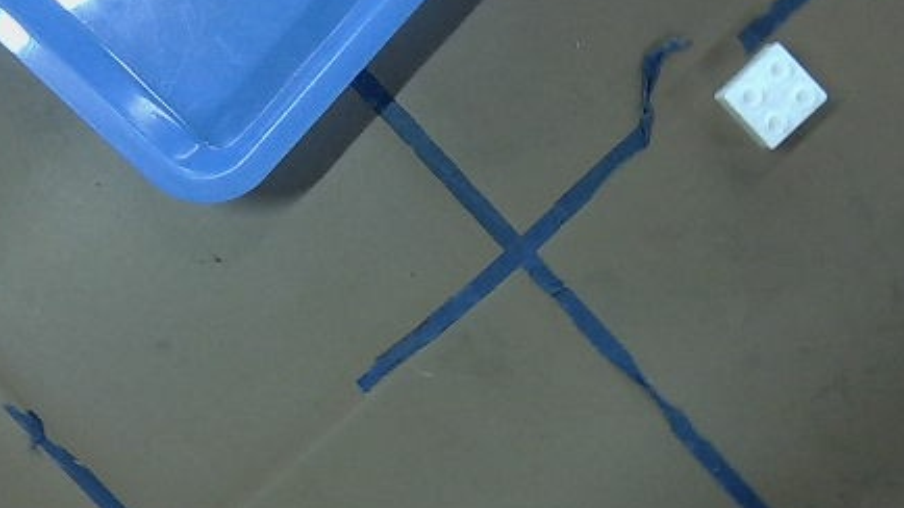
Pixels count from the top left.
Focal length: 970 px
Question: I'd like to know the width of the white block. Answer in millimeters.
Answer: 33

